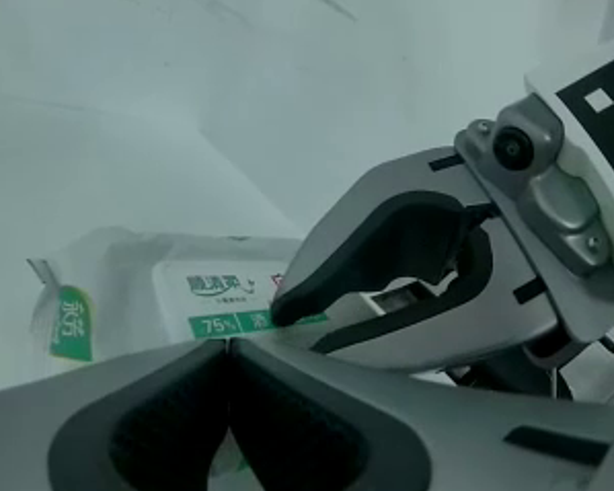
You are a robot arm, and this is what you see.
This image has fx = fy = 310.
Say the depth of the surface at (111, 333).
(A) 17.0 inches
(B) 8.1 inches
(C) 3.9 inches
(C)
What depth does the camera see the surface at (52, 81) at?
(A) 7.2 inches
(B) 12.1 inches
(B)
At what distance from the camera does the surface at (132, 50) appear?
(A) 24.2 inches
(B) 41.4 inches
(C) 14.2 inches
(C)
camera to the surface at (171, 60) distance pls
(A) 16.2 inches
(B) 8.9 inches
(A)
Find the depth of the surface at (432, 144).
(A) 83.7 inches
(B) 47.8 inches
(C) 146.5 inches
(B)
Looking at this photo, would you say the surface at (228, 155) is nearer to the camera than the surface at (105, 62)?
(A) No
(B) Yes
(A)
distance the surface at (132, 50) and the surface at (52, 81)
(A) 3.4 inches
(B) 5.2 inches
(B)
